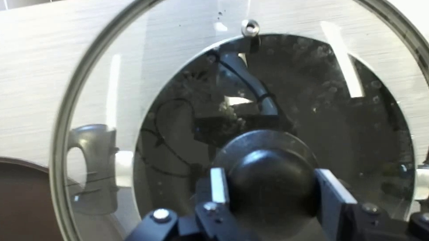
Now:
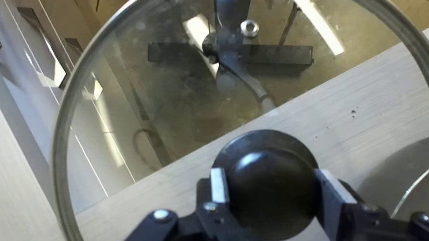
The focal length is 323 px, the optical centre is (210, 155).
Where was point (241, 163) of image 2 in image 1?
moved
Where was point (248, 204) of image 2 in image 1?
moved
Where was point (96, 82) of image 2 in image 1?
out of view
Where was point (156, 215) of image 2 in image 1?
on the gripper
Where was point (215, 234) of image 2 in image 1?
on the gripper
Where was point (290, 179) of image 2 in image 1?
moved
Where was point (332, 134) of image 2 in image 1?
[195, 27]
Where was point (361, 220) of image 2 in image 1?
on the gripper
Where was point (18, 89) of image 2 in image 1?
out of view
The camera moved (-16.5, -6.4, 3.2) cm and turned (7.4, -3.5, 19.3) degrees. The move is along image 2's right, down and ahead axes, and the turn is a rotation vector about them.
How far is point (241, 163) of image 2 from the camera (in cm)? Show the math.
Same point in image 1: it moved, so can't triangulate
Depth ~ 15.2 cm
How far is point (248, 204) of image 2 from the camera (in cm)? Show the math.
Same point in image 1: it moved, so can't triangulate
Depth ~ 14.9 cm
